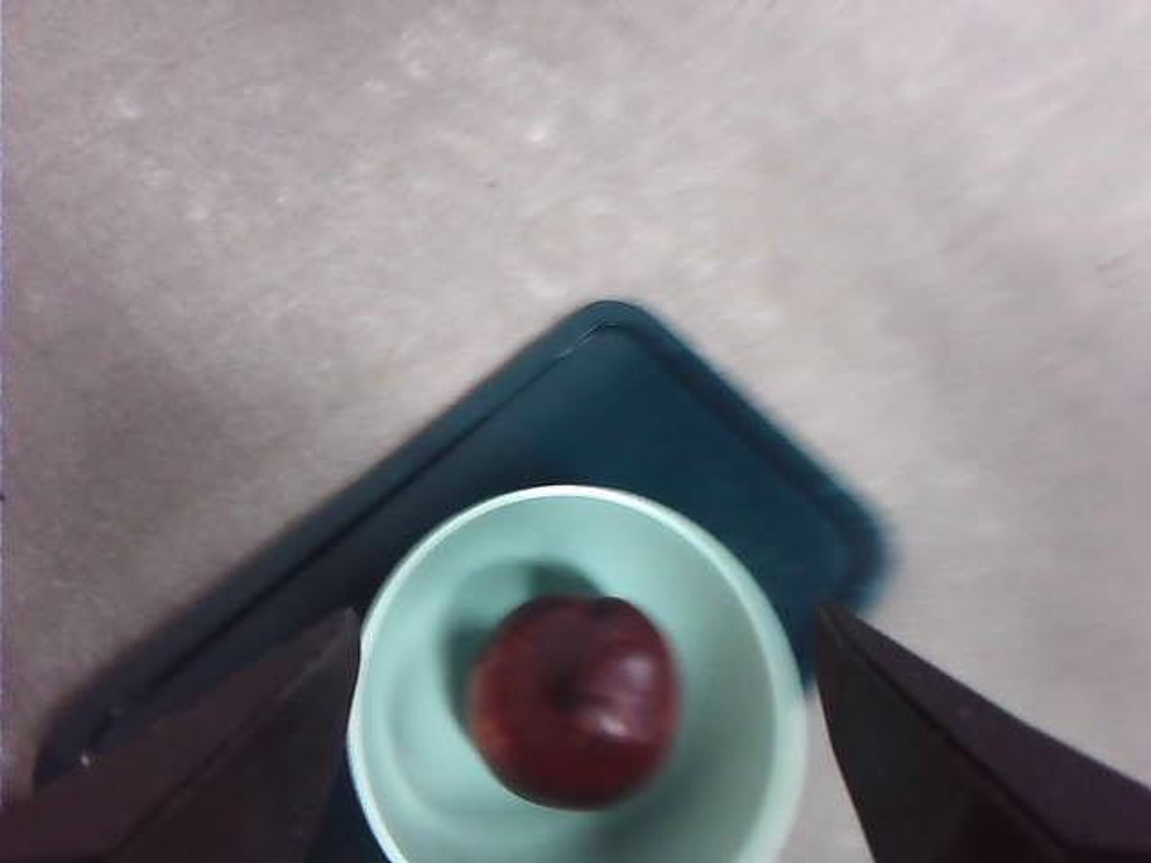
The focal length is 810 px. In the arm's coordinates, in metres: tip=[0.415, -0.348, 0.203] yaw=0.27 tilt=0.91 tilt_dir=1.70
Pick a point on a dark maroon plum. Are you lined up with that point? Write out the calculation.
Dark maroon plum: pixel (576, 698)
Where the gripper would land, going straight down: (518, 765)
Offset right in the image ≈ 0.014 m
Offset up in the image ≈ 0.016 m
Image right, in the arm's axes = (cos(yaw), sin(yaw)) = (cos(0.27), sin(0.27)) = (0.964, 0.267)
Image up, in the arm's axes = (-sin(yaw), cos(yaw)) = (-0.267, 0.964)
Move = offset right × image right + offset up × image up = 0.014 × (0.964, 0.267) + 0.016 × (-0.267, 0.964) = (0.009, 0.019) m
New position = tip + move = (0.415, -0.348) + (0.009, 0.019) = (0.424, -0.329) m
Length of the move = √(0.009² + 0.019²) = 0.021 m
Lined up (within 0.02 m)? 0.021 ≥ 0.02, so no
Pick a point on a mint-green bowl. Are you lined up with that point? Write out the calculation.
Mint-green bowl: pixel (736, 622)
Where the gripper would land, going straight down: (518, 765)
Offset right in the image ≈ 0.065 m
Offset up in the image ≈ 0.041 m
Image right, in the arm's axes = (cos(yaw), sin(yaw)) = (cos(0.27), sin(0.27)) = (0.964, 0.267)
Image up, in the arm's axes = (-sin(yaw), cos(yaw)) = (-0.267, 0.964)
Move = offset right × image right + offset up × image up = 0.065 × (0.964, 0.267) + 0.041 × (-0.267, 0.964) = (0.052, 0.057) m
New position = tip + move = (0.415, -0.348) + (0.052, 0.057) = (0.467, -0.291) m
Length of the move = √(0.052² + 0.057²) = 0.077 m
Lined up (within 0.02 m)? 0.077 ≥ 0.02, so no
